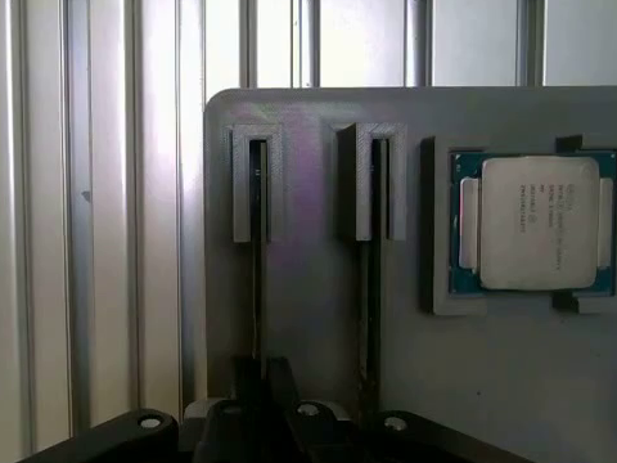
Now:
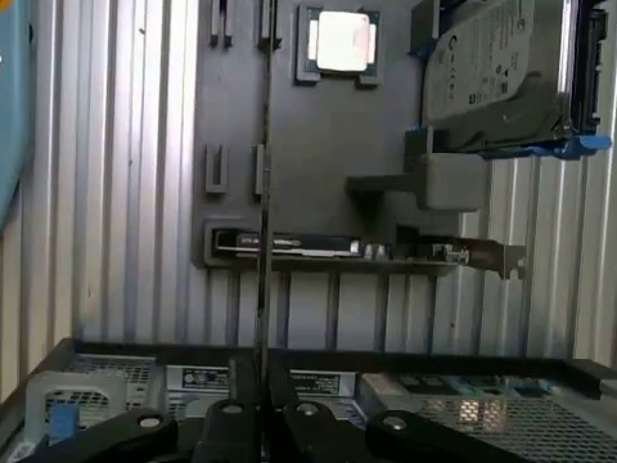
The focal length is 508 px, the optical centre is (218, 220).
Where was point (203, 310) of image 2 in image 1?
out of view
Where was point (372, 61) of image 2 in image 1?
[606, 262]
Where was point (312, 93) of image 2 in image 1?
[462, 327]
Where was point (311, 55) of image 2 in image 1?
[466, 259]
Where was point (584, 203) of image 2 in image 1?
out of view
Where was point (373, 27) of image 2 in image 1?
[607, 185]
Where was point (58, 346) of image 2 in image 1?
out of view
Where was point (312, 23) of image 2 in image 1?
[467, 186]
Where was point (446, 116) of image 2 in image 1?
out of view
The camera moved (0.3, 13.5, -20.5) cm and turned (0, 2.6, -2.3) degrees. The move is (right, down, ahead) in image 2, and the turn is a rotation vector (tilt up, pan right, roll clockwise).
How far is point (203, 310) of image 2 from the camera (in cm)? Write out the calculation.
Same point in image 1: out of view, so can't triangulate
Estimated depth ≈ 39.4 cm
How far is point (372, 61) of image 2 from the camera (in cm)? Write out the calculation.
Same point in image 1: (606, 262)
Lens distortion: small
With the camera's turn undone = (606, 262) rotated by (0, -2.6, 2.3) degrees = (569, 275)
Disparity in y = 275 - 61 = 214 px
Pixels from centre = 275 - 220 = 55 px
Depth = (focal length · move down - pixels from centre · move ahead) / disparity = (508 · 13.5 - 55 · (-20.5)) / 214 = (6858 - (-1127.5)) / 214 = 7985.5 / 214 = 37.3 cm
